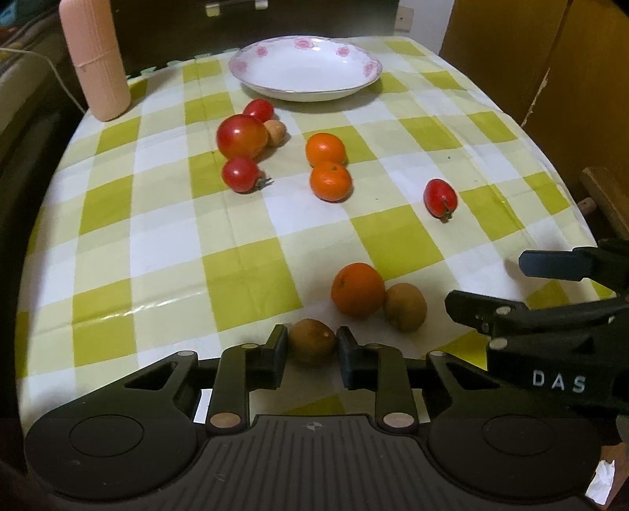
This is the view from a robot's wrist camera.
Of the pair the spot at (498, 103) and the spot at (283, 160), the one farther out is the spot at (498, 103).
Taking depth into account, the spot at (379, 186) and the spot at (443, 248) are 7.5 cm apart.
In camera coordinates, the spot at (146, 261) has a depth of 18.8 cm.
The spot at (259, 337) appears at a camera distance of 17.1 cm.
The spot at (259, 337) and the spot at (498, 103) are 92.3 cm apart.
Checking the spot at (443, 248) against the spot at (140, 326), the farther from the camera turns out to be the spot at (443, 248).
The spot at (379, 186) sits 23.9 cm from the camera.
